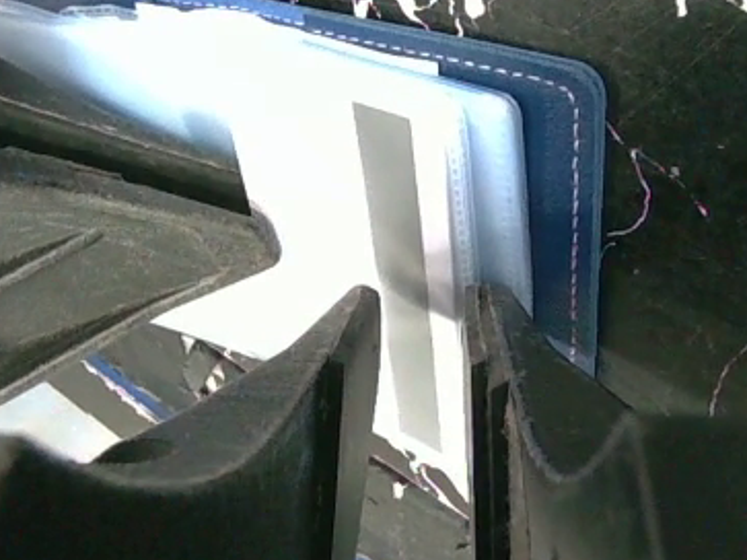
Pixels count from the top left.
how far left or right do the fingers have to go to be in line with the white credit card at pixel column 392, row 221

Left 0.005 meters

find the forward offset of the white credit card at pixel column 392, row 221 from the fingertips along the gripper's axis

0.011 meters

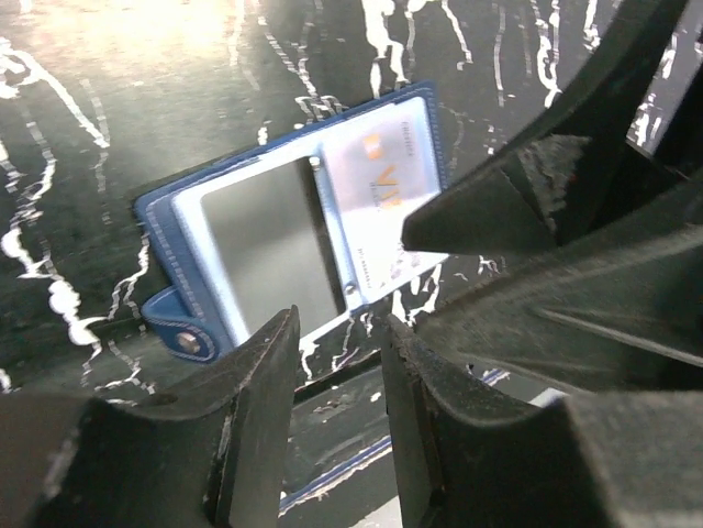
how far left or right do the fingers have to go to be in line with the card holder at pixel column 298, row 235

Left 0.020 meters

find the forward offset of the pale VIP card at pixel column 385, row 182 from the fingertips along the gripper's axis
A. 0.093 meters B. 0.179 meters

A

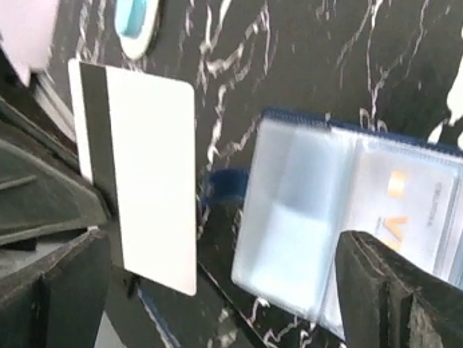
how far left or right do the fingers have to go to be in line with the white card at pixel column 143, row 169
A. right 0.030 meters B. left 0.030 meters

B

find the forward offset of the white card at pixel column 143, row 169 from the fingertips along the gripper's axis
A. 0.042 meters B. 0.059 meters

A

